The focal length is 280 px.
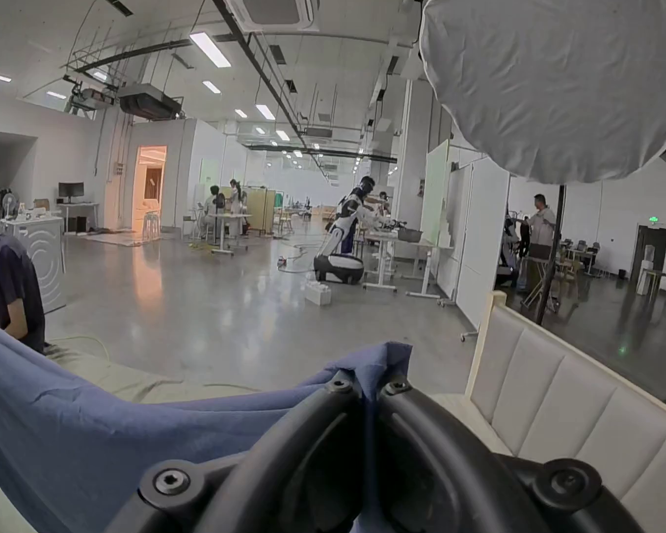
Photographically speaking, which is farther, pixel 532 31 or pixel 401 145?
pixel 401 145

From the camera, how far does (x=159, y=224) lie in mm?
6030

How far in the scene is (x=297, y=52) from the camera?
208.35 inches

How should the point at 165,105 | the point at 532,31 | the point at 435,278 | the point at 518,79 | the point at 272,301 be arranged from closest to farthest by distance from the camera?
the point at 532,31 → the point at 518,79 → the point at 272,301 → the point at 435,278 → the point at 165,105

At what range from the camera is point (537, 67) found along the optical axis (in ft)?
1.57

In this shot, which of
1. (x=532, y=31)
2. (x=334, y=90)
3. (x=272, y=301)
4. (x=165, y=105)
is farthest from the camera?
(x=334, y=90)

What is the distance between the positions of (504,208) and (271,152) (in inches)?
240.45

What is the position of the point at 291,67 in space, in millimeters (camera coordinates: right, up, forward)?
(-1217, 4946, 5842)

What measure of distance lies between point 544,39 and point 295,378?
200.8 centimetres

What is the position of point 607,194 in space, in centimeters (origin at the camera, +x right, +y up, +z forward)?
(758.3, 193.0, 497.7)

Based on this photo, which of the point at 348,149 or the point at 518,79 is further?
the point at 348,149

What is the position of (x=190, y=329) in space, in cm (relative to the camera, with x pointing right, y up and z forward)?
(-125.7, -55.0, 222.8)

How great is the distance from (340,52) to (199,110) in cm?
410.6

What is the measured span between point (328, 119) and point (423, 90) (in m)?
2.96

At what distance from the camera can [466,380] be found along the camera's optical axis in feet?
5.58

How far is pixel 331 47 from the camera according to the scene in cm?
503.9

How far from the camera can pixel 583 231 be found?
582.7 cm

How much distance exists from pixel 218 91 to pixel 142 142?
2446 millimetres

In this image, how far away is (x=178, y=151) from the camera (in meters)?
5.97

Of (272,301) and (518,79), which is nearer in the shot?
(518,79)

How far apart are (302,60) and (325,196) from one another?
3.52 m

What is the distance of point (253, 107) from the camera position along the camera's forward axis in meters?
6.67

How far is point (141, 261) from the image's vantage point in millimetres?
4097
